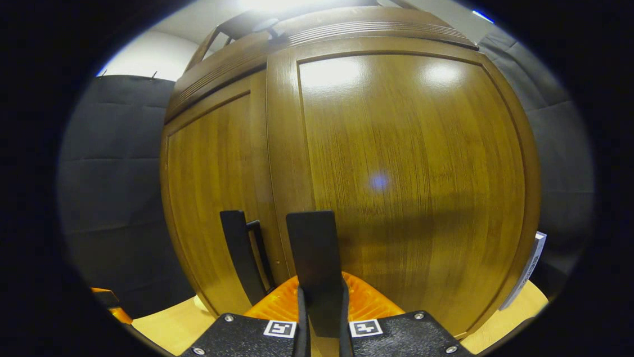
Looking through the camera, point 341,172 is about 5.7 inches away.
Relative to the camera, point 447,125 sits at a depth of 4.7 inches.
The photo places point 256,255 at a depth of 6.8 inches.
Measured from the camera, point 435,279 is 4.8 inches away.
Relative to the camera, point 304,266 sits at a depth of 4.4 inches.
